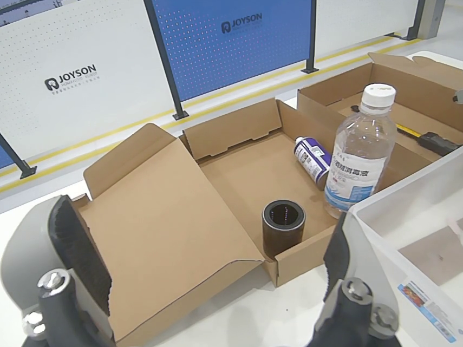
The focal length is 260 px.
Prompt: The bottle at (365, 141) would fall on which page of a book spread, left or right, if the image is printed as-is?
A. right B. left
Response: A

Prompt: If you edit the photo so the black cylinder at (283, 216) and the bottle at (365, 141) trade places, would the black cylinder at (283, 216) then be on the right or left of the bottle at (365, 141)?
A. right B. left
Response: A

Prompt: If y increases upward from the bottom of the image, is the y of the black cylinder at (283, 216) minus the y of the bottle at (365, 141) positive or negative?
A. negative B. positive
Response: A

